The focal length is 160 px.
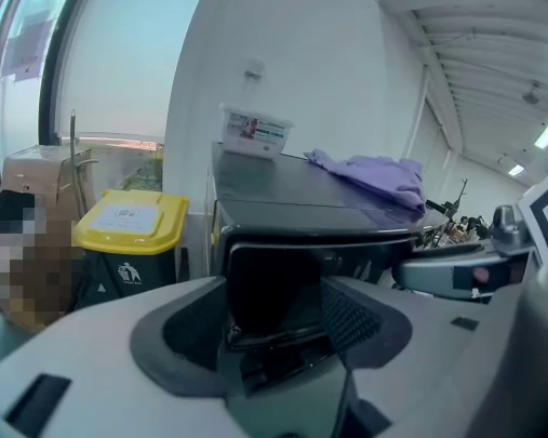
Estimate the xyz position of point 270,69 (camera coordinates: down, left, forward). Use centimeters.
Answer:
(-76.2, 1.2, 63.2)

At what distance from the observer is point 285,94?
73.6 centimetres

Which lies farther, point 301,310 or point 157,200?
point 157,200

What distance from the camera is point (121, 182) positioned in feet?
2.71

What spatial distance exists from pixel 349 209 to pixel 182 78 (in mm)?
844

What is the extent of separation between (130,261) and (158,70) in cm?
98.3

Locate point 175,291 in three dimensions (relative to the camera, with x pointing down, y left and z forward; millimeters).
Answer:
(35, 45, 66)

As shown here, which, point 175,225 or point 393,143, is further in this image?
point 393,143

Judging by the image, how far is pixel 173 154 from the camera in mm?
666

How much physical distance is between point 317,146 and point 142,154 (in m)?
1.14

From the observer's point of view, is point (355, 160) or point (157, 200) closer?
point (355, 160)

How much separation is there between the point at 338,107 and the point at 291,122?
0.89 metres

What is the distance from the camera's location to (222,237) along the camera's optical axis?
0.09m

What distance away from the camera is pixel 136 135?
0.70 meters

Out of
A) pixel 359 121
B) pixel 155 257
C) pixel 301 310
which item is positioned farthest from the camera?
pixel 359 121

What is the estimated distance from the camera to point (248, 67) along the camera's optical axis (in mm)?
589

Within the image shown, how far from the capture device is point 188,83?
0.52 meters

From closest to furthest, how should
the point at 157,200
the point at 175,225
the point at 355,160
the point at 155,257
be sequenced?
the point at 355,160 < the point at 155,257 < the point at 175,225 < the point at 157,200

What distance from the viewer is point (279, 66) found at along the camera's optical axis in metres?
0.64

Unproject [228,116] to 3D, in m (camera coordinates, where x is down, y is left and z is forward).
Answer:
(-0.196, 0.088, 0.268)

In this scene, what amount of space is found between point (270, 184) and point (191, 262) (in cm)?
96.6

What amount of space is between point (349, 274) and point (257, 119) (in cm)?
30.7

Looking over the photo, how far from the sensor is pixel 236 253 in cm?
8.5
